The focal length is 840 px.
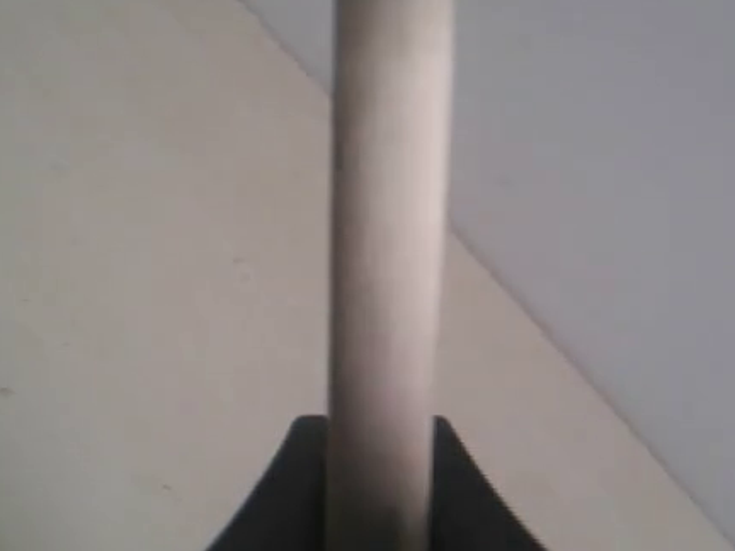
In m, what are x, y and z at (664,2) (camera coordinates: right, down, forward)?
(0.110, -0.102, 0.311)

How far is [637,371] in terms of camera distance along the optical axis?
407mm

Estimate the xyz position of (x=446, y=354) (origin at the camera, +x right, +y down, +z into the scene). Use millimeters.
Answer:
(36, 36, 386)

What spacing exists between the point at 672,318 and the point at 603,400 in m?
0.07

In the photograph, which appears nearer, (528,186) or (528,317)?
(528,186)

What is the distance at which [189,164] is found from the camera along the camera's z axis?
0.36 metres

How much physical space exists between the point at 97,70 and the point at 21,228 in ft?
0.31

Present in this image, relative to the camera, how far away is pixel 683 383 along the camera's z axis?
1.300 feet

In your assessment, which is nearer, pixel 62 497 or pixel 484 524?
pixel 484 524

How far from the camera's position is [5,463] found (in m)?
0.26

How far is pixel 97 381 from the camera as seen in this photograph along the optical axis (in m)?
0.29

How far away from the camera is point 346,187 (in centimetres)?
7.9

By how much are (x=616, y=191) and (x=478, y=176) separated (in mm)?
66

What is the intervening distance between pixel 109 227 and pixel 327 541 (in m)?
0.26

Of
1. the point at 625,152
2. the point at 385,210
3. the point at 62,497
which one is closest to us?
the point at 385,210

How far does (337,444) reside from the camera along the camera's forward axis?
3.35 inches

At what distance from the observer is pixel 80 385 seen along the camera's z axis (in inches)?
11.26

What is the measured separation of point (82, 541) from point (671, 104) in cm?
26.4

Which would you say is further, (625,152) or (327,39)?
(327,39)

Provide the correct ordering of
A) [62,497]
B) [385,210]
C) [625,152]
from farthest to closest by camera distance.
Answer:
[625,152]
[62,497]
[385,210]

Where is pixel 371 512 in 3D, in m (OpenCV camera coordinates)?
(0.000, 0.024, 0.084)

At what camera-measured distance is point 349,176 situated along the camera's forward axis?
3.11 inches
